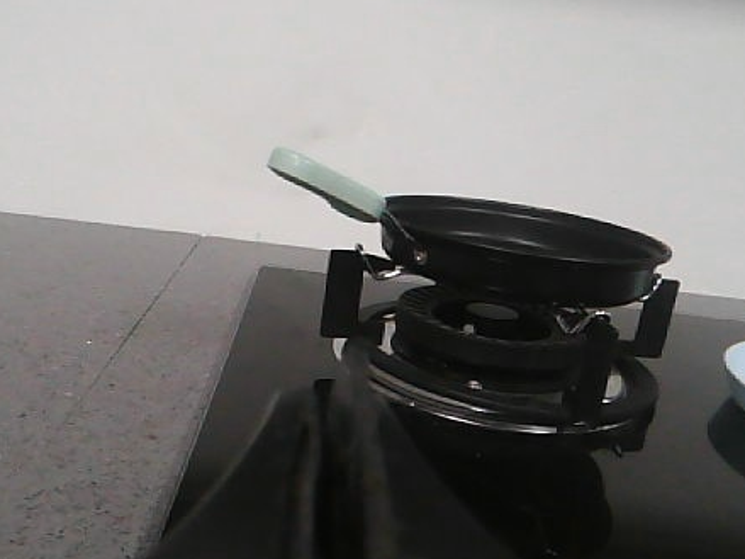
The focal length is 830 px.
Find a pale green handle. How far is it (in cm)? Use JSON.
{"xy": [357, 201], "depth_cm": 38.3}
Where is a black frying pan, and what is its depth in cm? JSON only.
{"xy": [484, 248], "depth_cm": 38.9}
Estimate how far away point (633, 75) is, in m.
0.711
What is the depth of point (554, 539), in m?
0.317
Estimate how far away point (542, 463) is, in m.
0.377
